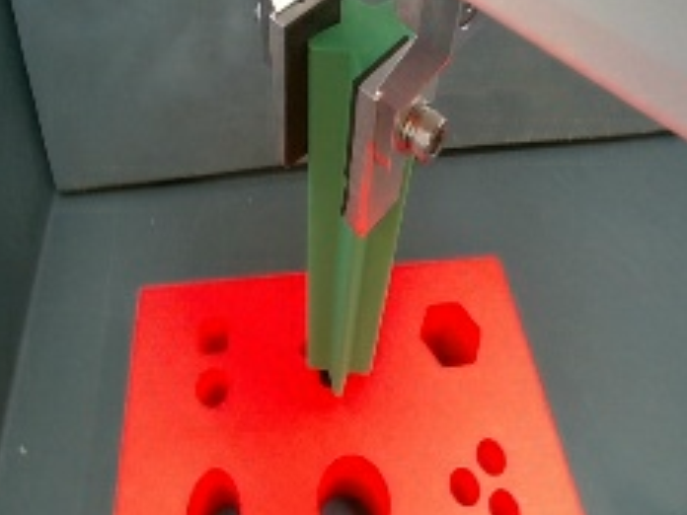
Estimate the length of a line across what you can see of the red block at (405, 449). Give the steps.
Actual size ≈ 22.6 cm
Edge pixels: (122, 449), (561, 449)
Size in the image = 561 − 122 = 439 px
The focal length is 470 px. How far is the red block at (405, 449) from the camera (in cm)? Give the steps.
Depth = focal length × actual size / size in the image = 470 × 22.6 / 439 = 24.2 cm
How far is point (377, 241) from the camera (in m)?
0.165
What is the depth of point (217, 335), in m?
0.282
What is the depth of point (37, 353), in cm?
31.7
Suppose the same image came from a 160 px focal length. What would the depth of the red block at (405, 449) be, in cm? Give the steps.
Depth = focal length × actual size / size in the image = 160 × 22.6 / 439 = 8.2 cm
